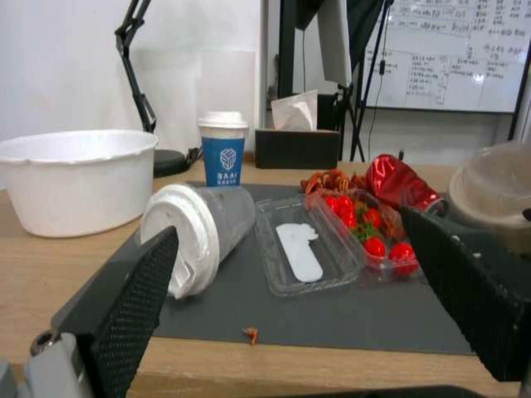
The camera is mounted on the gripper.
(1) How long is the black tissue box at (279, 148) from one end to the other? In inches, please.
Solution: 8.9 inches
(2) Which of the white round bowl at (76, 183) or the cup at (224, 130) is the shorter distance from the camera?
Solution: The white round bowl
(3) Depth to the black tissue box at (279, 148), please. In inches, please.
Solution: 28.2 inches
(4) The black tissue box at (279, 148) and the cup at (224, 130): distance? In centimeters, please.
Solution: 30.1 centimeters
